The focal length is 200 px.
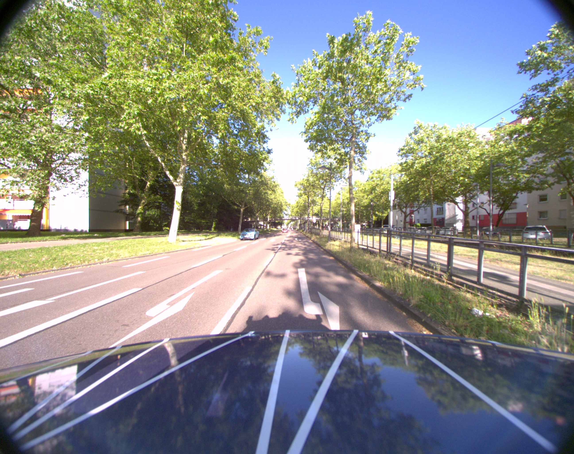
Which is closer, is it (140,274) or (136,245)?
(140,274)

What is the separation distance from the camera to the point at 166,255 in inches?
503

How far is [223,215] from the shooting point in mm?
50921

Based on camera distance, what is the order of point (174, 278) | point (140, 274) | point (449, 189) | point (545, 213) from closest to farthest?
point (174, 278)
point (140, 274)
point (449, 189)
point (545, 213)

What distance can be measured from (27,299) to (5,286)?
2.39m

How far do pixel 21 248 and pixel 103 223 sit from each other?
82.1 ft

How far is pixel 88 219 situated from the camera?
94.4ft

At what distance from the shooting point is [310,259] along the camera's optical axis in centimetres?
1026

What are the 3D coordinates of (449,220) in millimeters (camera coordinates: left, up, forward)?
(-36997, 2131, 46142)

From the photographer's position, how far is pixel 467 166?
1944 centimetres

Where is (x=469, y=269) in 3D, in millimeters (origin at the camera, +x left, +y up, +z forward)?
(-5297, -1174, 5874)

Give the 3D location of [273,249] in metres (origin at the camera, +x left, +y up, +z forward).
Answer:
(1.11, -1.52, 15.46)

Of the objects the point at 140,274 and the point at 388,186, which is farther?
the point at 388,186

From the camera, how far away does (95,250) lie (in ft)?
37.0

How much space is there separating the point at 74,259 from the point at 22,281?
2.76 metres

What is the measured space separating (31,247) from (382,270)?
695 inches

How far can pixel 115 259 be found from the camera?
10.2 m

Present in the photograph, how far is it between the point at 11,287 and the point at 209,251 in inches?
343

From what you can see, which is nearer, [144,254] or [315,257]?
[315,257]

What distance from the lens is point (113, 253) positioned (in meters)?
11.1

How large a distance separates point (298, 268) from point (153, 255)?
9289 millimetres

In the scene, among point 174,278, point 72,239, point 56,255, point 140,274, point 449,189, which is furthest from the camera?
point 449,189

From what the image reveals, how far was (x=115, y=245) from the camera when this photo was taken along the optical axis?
42.3 feet
